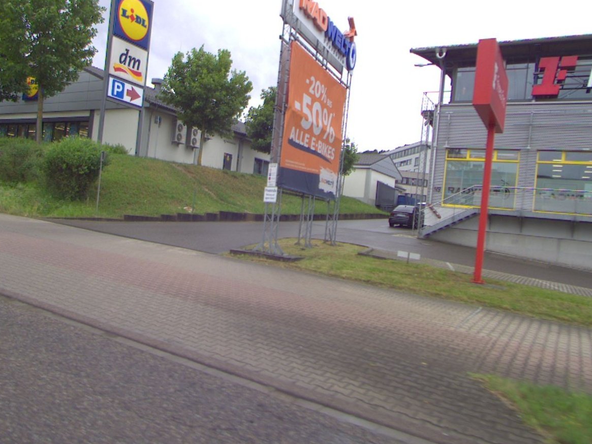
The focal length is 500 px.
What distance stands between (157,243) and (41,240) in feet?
11.0

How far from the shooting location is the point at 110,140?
32.9 metres

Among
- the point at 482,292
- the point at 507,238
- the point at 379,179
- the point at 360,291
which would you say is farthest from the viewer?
the point at 379,179

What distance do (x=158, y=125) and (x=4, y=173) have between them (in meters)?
9.57

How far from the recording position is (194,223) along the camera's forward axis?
2258cm

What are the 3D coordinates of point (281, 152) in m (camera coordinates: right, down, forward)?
(-0.41, -1.84, 13.80)

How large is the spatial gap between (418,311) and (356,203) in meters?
36.9

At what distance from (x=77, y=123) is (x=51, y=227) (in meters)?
22.5

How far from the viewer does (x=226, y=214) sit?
81.5 ft

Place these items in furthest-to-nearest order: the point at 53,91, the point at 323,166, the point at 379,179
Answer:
1. the point at 379,179
2. the point at 53,91
3. the point at 323,166

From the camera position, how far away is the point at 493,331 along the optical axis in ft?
26.2

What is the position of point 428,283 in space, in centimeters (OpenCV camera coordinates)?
(288, 129, 1138)

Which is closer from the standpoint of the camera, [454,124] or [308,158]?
[308,158]

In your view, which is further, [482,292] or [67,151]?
[67,151]

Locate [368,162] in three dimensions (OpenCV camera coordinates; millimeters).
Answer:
(7407, -5967, 53198)

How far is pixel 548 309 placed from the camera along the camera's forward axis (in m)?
10.2

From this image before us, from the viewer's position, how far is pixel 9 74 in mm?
25436

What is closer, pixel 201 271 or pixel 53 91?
pixel 201 271

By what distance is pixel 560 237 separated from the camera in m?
24.3

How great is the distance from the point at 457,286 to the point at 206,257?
587 centimetres

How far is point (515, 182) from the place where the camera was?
25.3 m

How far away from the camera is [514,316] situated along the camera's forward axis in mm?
9628

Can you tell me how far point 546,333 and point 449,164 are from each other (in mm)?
19173
